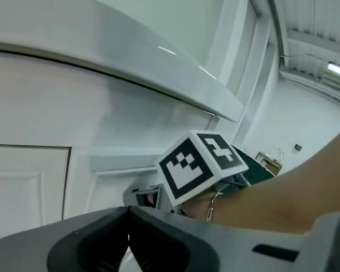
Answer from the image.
**Question:** what is distance between the surface at [77, 126] and the surface at [13, 32]
Reply in plain English.
**Answer:** The distance from the surface at [77, 126] to the surface at [13, 32] is 106 millimetres.

**Question:** Along the viewing direction, how far away is the surface at [77, 126]? Reply in plain English.
**Answer:** The photo places the surface at [77, 126] at a depth of 128 millimetres.

**Question:** Quick check: how far is the surface at [50, 195] from the surface at [171, 129]? Reply in plain English.
**Answer:** Going straight from the surface at [50, 195] to the surface at [171, 129] covers 213 millimetres.

**Question:** What is the distance between the camera and the surface at [171, 129]? Reply in plain English.
**Answer:** The surface at [171, 129] has a depth from the camera of 249 millimetres.

**Question:** Looking at this photo, is the surface at [94, 144] or the surface at [148, 123] farther from where the picture was taken? Reply in plain English.
**Answer:** For the surface at [94, 144] versus the surface at [148, 123], the deeper object is the surface at [148, 123].

**Question:** Report the depth value at the surface at [13, 32]. Reply in plain English.
**Answer:** The estimated depth of the surface at [13, 32] from the camera is 39 millimetres.

**Question:** How far off is the surface at [50, 195] from whoever took this picture? Reply in plain English.
**Answer:** The surface at [50, 195] has a depth from the camera of 130 millimetres.

**Question:** Find out if the surface at [5, 161] is farther than 35 millimetres from the camera
Yes or no?
**Answer:** Yes

